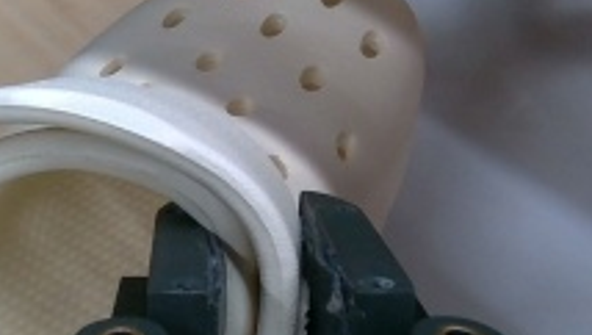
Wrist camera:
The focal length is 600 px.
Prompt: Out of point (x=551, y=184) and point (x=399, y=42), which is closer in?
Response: Point (x=399, y=42).

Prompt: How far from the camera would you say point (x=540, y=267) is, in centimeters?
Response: Roughly 23.5 cm.

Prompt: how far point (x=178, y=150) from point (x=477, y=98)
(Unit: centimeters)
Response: Roughly 21.6 cm.

